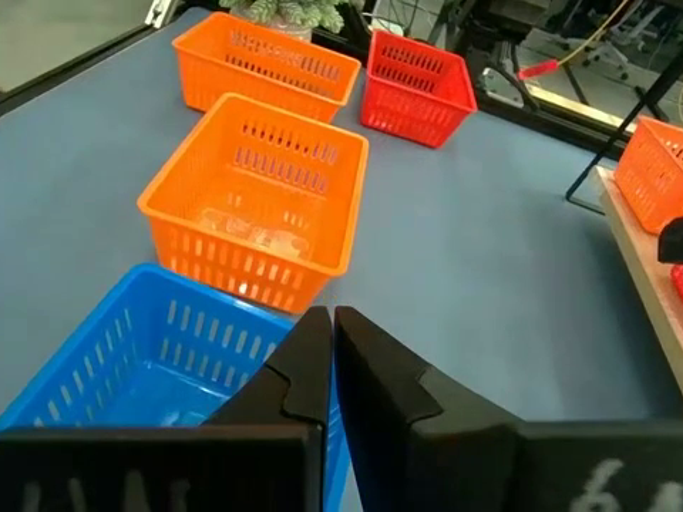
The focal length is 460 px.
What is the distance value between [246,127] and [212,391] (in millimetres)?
200

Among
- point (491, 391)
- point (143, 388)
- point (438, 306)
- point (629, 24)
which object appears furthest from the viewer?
point (629, 24)

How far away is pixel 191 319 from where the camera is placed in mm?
205

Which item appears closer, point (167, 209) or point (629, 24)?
point (167, 209)

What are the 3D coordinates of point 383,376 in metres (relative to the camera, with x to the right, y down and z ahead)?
(0.006, 0.018, 0.072)

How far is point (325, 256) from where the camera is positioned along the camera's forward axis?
280 mm

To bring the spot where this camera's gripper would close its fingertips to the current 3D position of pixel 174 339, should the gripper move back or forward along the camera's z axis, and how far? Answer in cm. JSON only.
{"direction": "forward", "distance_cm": 10.2}

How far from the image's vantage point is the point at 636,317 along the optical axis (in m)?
0.385

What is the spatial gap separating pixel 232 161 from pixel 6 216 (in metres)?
0.158

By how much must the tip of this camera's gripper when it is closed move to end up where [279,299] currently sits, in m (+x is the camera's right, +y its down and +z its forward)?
(-0.036, 0.007, 0.154)

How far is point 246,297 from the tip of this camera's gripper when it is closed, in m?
0.174

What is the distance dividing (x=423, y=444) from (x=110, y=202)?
29.4cm

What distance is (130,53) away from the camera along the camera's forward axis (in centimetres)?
44.0

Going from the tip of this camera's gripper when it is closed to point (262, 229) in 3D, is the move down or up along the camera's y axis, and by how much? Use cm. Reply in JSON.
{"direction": "up", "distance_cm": 3.6}

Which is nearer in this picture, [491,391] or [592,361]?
[491,391]

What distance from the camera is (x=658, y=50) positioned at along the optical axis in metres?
3.749

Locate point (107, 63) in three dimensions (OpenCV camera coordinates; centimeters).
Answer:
(-22.0, -18.2, 41.4)

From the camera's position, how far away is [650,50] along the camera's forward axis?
3760mm

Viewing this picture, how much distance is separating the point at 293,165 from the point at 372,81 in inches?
5.57

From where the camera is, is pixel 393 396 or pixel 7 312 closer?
pixel 393 396

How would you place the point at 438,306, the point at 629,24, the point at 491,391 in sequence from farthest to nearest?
1. the point at 629,24
2. the point at 438,306
3. the point at 491,391

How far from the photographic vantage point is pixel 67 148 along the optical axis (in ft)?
1.039

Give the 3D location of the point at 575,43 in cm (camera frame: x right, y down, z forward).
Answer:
(180.8, -165.4, 374.8)

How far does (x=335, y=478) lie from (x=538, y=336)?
0.216 m

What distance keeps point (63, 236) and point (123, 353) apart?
11.2cm

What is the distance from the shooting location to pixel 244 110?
1.089ft

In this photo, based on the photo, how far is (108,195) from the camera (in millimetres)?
297
